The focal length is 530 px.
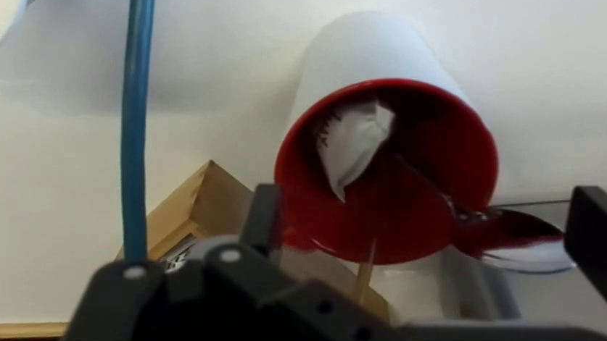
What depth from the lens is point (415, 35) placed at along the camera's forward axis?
0.899 ft

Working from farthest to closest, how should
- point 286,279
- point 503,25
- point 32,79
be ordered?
point 32,79, point 503,25, point 286,279

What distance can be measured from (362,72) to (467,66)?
121 mm

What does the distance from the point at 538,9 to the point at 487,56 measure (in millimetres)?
35

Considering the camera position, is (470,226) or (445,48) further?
(445,48)

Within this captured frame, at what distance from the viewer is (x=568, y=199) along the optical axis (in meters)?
0.345

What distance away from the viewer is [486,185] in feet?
0.689

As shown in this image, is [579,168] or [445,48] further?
[579,168]

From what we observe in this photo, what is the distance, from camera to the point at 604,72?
0.966 ft

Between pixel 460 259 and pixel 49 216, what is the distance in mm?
274

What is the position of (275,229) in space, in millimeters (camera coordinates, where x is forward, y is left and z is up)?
(137, 7, -15)

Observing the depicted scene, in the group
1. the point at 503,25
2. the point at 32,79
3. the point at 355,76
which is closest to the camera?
the point at 355,76

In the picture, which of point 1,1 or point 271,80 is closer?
point 1,1

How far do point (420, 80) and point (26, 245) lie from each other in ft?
1.047

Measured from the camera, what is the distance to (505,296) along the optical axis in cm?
28.8

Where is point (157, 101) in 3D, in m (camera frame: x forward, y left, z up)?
(0.318, 0.087, 0.041)

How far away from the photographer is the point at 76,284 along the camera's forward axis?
405 millimetres

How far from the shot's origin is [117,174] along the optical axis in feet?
1.143

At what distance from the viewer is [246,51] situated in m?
0.298

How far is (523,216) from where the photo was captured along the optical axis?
20.3 cm

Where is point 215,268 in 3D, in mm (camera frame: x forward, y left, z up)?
(113, 18, -20)

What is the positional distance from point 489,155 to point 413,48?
0.064m

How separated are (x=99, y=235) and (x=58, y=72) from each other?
0.123 m
